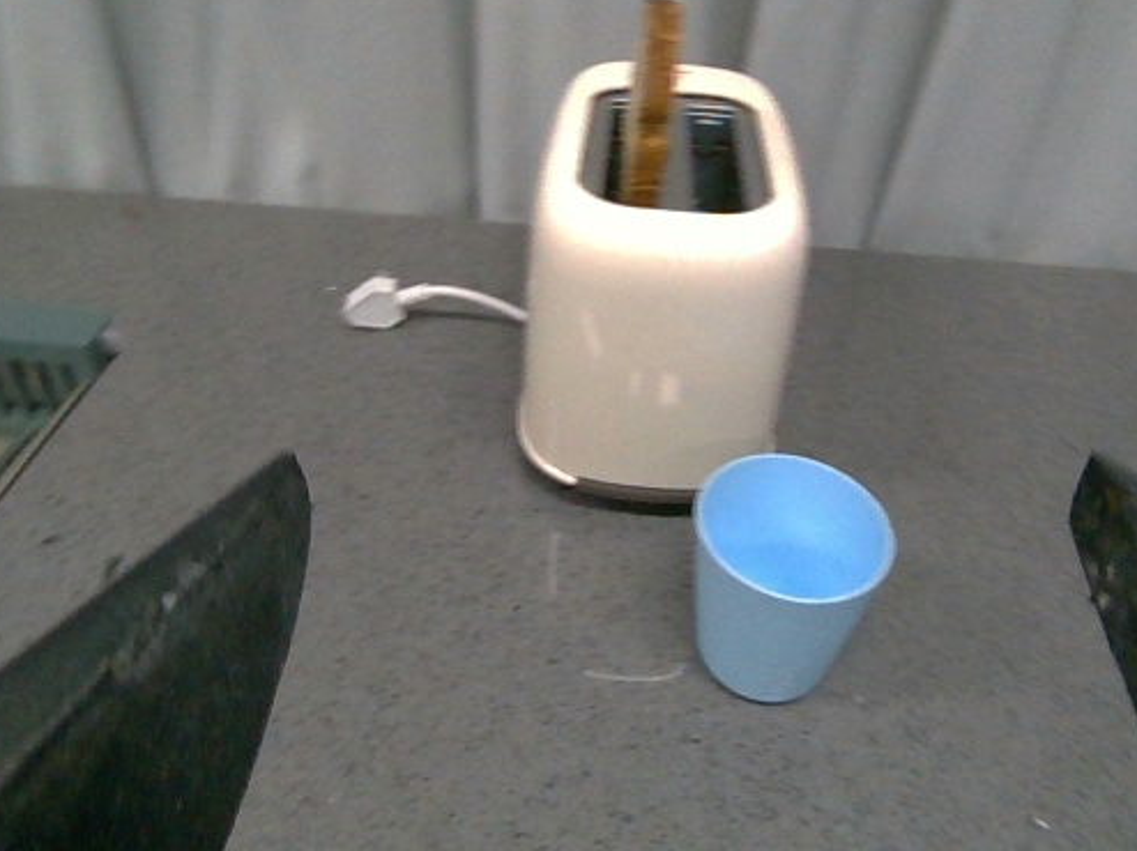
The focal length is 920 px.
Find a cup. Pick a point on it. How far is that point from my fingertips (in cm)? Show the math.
Where the fingertips would meet: at (673, 506), depth ≈ 10.2 cm
Cup: at (795, 541), depth ≈ 41.3 cm
Ahead = object depth − fingertip depth = 41.3 − 10.2 = 31.1 cm
Right of the fingertips ≈ 8.2 cm
Down from the fingertips ≈ 8.2 cm
Total distance = √(ahead² + right² + down²) = √(31.1² + 8.2² + 8.2²) = 33.2 cm
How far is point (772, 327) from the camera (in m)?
0.419
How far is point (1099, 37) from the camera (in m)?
0.618
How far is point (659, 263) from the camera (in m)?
0.393
